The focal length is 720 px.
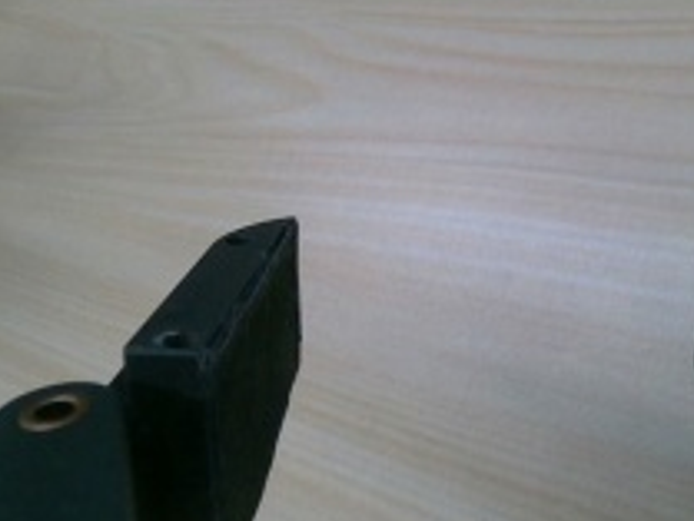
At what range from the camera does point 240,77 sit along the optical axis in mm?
251

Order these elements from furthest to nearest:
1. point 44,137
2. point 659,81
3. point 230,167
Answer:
point 44,137 → point 230,167 → point 659,81

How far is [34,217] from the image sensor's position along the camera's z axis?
269 mm

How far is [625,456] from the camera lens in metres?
0.138

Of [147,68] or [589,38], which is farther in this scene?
[147,68]

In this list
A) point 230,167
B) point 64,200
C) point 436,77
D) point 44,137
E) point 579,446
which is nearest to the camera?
point 579,446

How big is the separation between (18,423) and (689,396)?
11.7 centimetres

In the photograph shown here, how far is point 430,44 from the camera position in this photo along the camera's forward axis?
0.215 m

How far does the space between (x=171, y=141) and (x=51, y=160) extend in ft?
0.189

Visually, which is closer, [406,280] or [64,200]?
[406,280]

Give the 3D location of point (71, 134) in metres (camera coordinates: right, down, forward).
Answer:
(-0.103, -0.048, 0.283)

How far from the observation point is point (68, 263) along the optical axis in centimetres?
24.7

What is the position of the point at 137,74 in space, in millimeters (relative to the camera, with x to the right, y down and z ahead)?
(-79, -71, 281)

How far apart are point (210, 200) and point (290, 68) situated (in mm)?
52

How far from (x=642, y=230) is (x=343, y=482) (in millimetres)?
87

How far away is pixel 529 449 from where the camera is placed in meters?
0.148

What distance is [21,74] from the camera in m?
0.324

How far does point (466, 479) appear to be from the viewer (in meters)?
0.151

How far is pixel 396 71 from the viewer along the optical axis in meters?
0.216

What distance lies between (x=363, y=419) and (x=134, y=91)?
0.169 metres

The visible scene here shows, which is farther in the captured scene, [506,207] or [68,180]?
[68,180]

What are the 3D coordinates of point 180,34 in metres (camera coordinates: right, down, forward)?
(-0.063, -0.087, 0.280)
